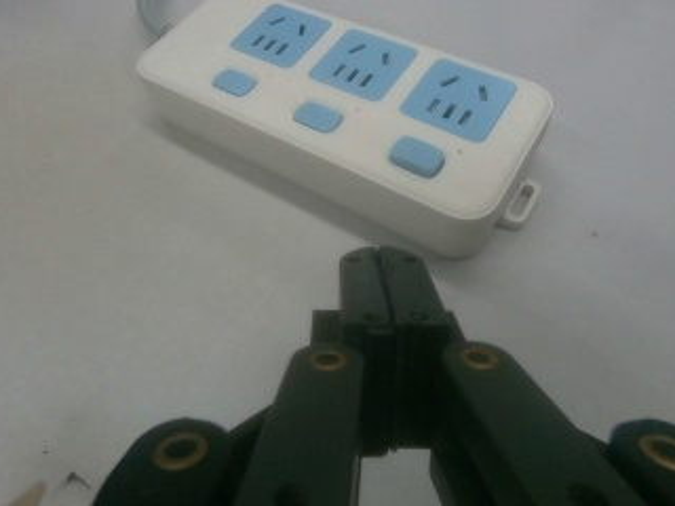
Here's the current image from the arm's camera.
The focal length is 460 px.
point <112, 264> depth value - 18.5 cm.
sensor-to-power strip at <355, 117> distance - 17.2 cm.
